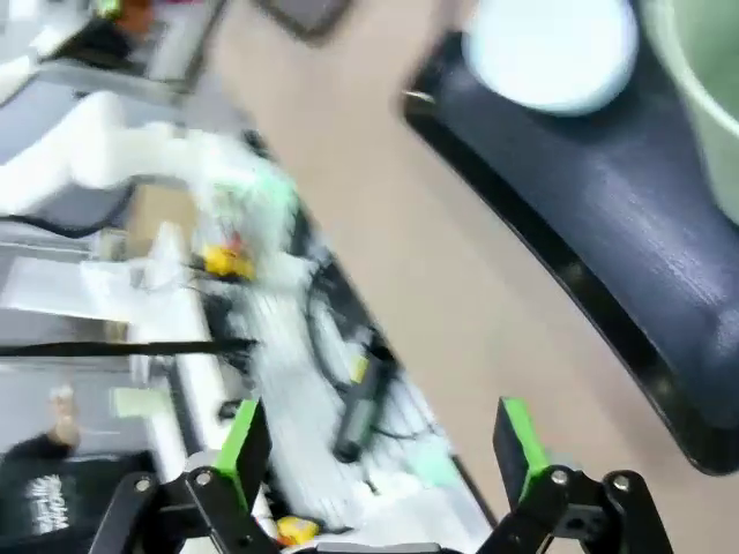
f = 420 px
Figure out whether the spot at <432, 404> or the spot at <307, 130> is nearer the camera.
the spot at <432, 404>
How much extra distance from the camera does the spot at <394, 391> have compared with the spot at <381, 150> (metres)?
about 0.165 m
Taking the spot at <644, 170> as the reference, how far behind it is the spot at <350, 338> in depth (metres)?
about 0.404 m
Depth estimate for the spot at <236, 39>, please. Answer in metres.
about 0.691 m
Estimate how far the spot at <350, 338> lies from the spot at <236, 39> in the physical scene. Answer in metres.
about 0.613 m
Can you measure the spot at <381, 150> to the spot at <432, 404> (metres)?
about 0.251 m
